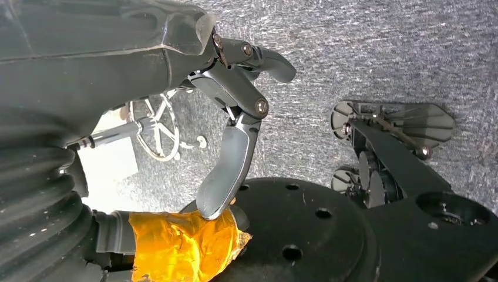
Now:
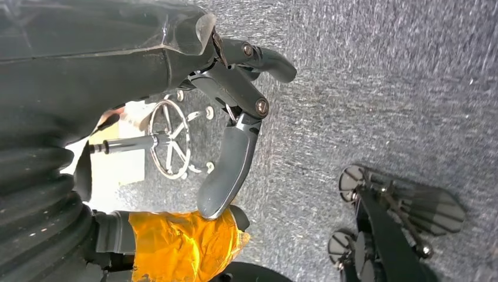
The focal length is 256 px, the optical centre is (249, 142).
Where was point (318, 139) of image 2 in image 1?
[303, 85]
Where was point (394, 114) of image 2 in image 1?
[373, 40]
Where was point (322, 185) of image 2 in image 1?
[315, 130]
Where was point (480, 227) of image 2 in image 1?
[469, 130]
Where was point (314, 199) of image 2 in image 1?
[310, 145]
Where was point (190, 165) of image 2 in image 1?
[181, 143]
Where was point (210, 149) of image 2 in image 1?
[197, 123]
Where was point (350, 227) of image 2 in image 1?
[349, 163]
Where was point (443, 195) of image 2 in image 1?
[431, 109]
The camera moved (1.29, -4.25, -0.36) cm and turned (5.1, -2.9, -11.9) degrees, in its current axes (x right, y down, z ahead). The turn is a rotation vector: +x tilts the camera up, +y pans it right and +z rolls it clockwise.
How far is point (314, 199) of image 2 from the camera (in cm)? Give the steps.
Same point in image 1: (310, 145)
Lens distortion: small
Without the rotation = (310, 145) rotated by (-5.1, 2.9, 11.9) degrees = (320, 182)
Parallax in y = 182 − 199 = -17 px
Pixels from centre = 182 − 142 = 40 px
Depth = (focal length × move down − pixels from centre × move ahead) / parallax = (256 × (-4.25) − 40 × (-0.36)) / (-17) = (-1088 − (-14.4)) / (-17) = -1073.6 / (-17) = 63.2 cm
